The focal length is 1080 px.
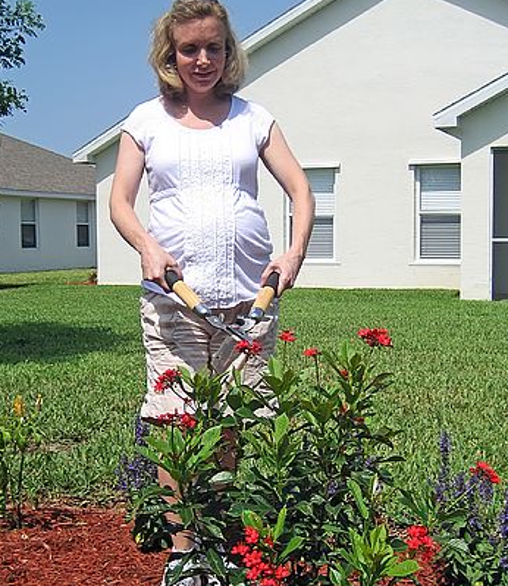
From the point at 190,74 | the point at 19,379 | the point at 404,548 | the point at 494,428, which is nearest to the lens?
the point at 404,548

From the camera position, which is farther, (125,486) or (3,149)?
(3,149)

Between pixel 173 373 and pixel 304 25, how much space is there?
19.4 metres

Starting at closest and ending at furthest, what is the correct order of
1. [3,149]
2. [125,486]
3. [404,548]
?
[404,548] → [125,486] → [3,149]

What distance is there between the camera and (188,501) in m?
2.82

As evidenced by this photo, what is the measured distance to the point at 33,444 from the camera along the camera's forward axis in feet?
20.7

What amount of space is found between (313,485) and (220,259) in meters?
0.87

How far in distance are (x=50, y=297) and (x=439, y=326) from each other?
8.95 m

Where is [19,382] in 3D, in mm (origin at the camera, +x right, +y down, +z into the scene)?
(-1894, 725, 8772)

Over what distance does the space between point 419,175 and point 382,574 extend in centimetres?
1848

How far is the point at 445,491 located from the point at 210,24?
6.13ft

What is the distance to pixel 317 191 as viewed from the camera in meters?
21.5

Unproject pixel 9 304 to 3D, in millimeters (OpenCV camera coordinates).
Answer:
(-4042, 196, 17970)

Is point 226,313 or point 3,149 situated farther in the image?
point 3,149

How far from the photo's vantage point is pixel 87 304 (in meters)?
17.6

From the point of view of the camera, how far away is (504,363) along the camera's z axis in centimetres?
968

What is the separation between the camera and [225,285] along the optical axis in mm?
3489

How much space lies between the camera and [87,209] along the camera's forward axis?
124 feet

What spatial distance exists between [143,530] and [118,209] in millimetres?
1316

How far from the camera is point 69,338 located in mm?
12253

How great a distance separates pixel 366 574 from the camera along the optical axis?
8.16 feet

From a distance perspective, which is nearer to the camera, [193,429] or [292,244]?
[193,429]

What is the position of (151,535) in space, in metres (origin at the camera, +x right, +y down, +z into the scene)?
(-0.39, 0.92, 4.09)
